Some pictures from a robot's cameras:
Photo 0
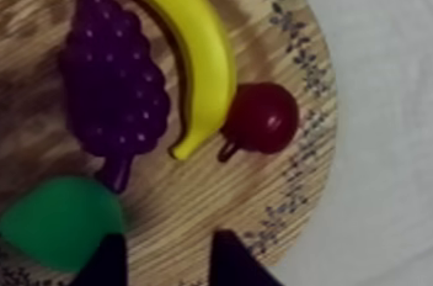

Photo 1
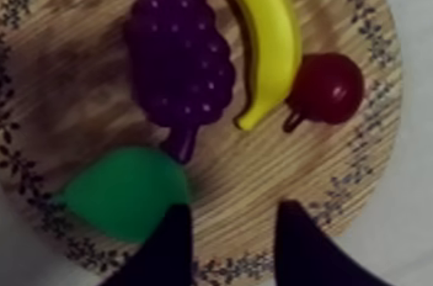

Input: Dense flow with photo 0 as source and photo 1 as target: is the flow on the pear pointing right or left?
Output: right
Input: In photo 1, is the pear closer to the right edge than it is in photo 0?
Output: yes
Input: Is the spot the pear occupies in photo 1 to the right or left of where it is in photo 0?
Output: right
